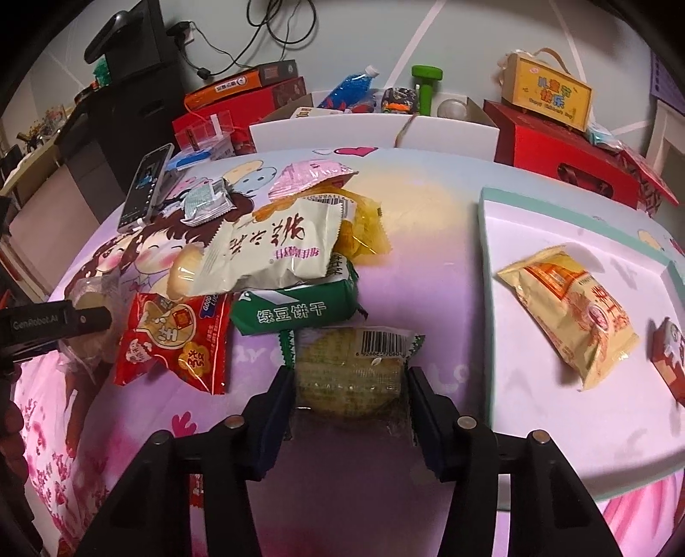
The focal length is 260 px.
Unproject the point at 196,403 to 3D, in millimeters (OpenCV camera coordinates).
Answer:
(-92, 61, 133)

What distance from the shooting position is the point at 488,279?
0.463ft

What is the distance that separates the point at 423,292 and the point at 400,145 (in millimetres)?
288

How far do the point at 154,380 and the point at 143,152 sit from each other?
0.64 meters

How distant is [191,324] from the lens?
14.0 centimetres

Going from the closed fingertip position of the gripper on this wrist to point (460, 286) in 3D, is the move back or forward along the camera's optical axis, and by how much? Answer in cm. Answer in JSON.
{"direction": "forward", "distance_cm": 3.7}

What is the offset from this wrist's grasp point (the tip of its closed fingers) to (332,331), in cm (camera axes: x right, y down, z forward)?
(-0.8, -2.2, 0.5)

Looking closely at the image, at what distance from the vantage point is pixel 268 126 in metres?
0.36

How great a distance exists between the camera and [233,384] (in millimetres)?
140

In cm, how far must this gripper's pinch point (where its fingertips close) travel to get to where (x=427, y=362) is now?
4.4

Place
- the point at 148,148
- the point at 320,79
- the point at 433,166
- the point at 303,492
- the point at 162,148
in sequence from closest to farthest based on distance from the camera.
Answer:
the point at 303,492
the point at 433,166
the point at 162,148
the point at 148,148
the point at 320,79

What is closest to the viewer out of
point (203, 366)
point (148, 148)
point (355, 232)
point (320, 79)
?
point (203, 366)

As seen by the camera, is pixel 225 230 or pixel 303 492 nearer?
pixel 303 492

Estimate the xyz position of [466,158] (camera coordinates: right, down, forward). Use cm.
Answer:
(16.1, -19.4, 29.0)

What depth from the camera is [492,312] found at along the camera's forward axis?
121 millimetres

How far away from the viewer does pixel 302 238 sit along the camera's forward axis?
0.397 ft

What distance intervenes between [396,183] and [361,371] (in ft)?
0.68

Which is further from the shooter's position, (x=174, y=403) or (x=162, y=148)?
(x=162, y=148)

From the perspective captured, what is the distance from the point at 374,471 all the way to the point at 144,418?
5.97 inches

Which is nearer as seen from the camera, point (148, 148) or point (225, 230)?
point (225, 230)

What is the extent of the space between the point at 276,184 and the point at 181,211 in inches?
7.12

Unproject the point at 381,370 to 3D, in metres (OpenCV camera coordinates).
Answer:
(0.015, 0.030, 0.113)

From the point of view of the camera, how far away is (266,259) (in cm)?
12.1

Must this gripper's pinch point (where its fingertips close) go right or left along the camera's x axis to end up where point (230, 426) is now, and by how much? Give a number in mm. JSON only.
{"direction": "left", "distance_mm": 38}

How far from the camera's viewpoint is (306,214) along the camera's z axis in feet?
0.42

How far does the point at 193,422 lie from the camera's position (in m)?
0.13

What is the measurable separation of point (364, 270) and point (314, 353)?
78 mm
